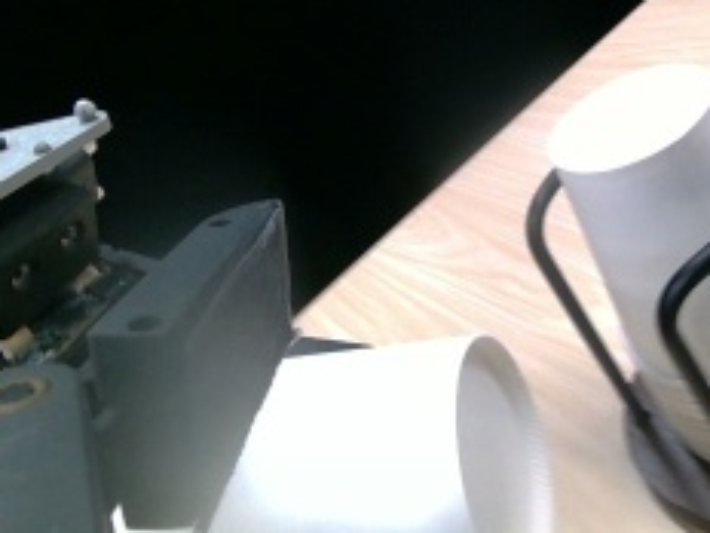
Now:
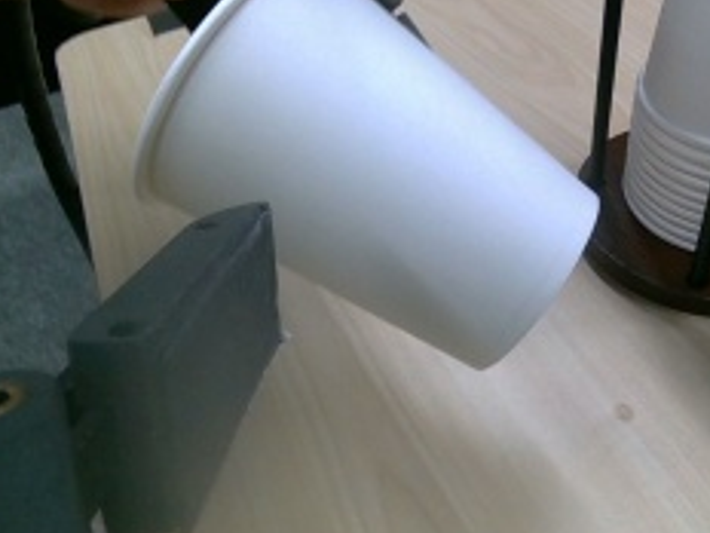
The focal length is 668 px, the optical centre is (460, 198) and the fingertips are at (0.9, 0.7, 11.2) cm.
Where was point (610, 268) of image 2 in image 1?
[688, 516]
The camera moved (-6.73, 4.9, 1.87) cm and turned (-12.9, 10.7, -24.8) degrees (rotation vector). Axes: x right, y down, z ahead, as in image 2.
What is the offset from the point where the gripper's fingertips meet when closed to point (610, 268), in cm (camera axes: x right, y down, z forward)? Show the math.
Match in image 1: (688, 516)
Lens distortion: small
Without the rotation = (688, 516) rotated by (12.9, -10.7, 24.8) degrees = (440, 377)
Parallax in x = 440 - 610 = -170 px
Pixels from centre = 440 - 460 = -20 px
Depth = (focal length * move right - pixels from centre * move ahead) / parallax = (668 * (-6.73) - (-20) * 1.87) / (-170) = (-4495.64 - (-37.4)) / (-170) = -4458.24 / (-170) = 26.2 cm
Right of the camera = (x - centre x) * depth / focal length = (610 - 460) * 26.2 / 668 = 5.9 cm
Down from the camera = (y - centre y) * depth / focal length = (268 - 198) * 26.2 / 668 = 2.7 cm
From the fingertips = (right, down, depth) - fingertips = (5.9, 2.7, 26.2) - (0.9, 0.7, 11.2) = (5.0, 2.0, 15.0) cm
Would the fingertips close on that exact spot? no
